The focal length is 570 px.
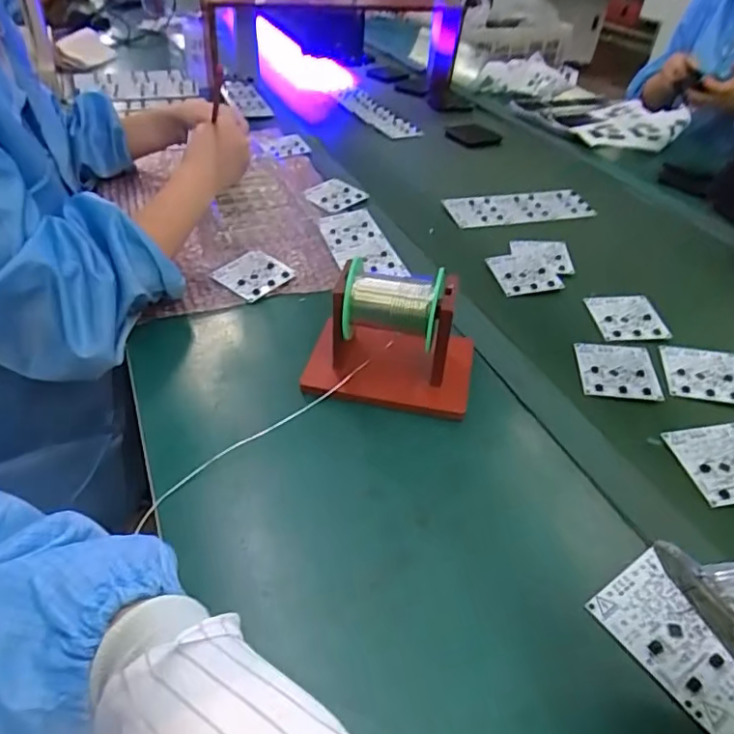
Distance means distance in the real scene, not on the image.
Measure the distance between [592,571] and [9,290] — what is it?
496 millimetres

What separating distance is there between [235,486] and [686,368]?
428 millimetres

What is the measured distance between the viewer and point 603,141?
39.35 inches

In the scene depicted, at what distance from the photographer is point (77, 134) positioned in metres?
0.760

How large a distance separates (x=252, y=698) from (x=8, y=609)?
10.7cm

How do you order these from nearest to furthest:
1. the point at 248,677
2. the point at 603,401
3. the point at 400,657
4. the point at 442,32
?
the point at 248,677, the point at 400,657, the point at 603,401, the point at 442,32

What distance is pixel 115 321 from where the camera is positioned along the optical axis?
0.521 m

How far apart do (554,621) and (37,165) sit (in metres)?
0.564

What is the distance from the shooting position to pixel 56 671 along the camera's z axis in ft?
0.717

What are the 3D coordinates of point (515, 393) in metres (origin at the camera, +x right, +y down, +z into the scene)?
(0.128, 0.023, 0.488)

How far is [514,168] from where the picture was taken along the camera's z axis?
1.010 m

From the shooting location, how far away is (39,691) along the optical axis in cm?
21.7

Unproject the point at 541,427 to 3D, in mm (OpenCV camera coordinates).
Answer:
(142, 49, 462)

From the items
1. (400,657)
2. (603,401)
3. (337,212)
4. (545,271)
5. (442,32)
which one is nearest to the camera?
(400,657)

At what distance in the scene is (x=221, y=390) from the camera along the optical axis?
0.484 meters

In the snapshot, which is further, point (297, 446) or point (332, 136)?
point (332, 136)

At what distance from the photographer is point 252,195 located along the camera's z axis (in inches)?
29.46

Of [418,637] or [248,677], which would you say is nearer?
[248,677]

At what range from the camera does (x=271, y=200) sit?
0.736m

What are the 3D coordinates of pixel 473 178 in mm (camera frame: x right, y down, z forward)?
(192, -339, 1015)

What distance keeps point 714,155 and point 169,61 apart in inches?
49.71

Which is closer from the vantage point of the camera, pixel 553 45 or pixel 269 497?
pixel 269 497

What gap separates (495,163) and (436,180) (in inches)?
4.37
